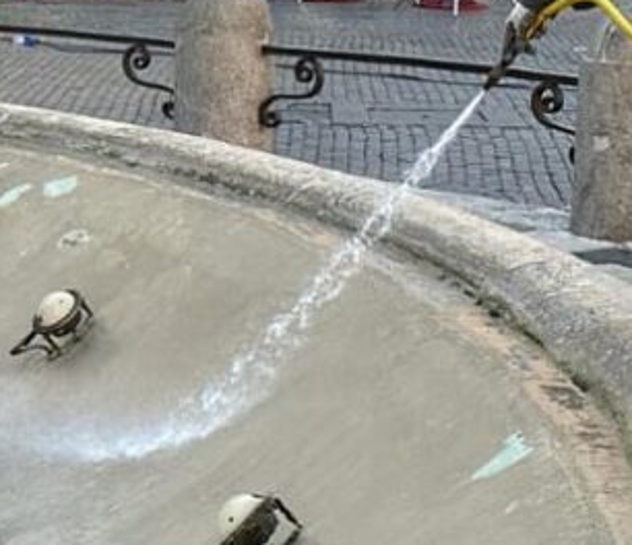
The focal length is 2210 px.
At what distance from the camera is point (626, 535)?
10.6ft

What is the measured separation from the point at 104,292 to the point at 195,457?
101 centimetres

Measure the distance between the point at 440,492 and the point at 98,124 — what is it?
3.27 m

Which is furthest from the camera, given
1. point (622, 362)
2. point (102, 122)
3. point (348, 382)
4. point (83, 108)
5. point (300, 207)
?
point (83, 108)

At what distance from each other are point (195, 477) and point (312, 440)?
0.43 m

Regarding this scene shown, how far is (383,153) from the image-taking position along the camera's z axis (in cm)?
1123

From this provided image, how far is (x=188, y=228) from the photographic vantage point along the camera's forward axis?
5.86 metres

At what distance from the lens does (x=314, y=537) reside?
4224 millimetres

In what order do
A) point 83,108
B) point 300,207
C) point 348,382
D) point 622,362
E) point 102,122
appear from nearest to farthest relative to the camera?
point 622,362 < point 348,382 < point 300,207 < point 102,122 < point 83,108

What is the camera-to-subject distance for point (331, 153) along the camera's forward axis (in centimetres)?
1117

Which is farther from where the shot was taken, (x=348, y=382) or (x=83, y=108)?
(x=83, y=108)

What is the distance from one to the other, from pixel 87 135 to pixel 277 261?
1627mm

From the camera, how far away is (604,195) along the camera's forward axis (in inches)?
341

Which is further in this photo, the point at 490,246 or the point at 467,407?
the point at 490,246

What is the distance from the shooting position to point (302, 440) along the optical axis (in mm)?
4721

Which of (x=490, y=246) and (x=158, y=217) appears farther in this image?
(x=158, y=217)

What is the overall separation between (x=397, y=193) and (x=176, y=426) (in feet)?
2.69

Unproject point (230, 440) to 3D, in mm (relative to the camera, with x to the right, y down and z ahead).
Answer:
(-194, 381, 5009)

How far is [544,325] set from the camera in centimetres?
431

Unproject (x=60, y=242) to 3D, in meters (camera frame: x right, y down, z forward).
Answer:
(-0.73, -0.09, 6.28)

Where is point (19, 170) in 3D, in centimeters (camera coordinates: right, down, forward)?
(-89, -31, 664)

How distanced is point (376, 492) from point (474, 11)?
1673cm

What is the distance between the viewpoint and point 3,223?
6.49m
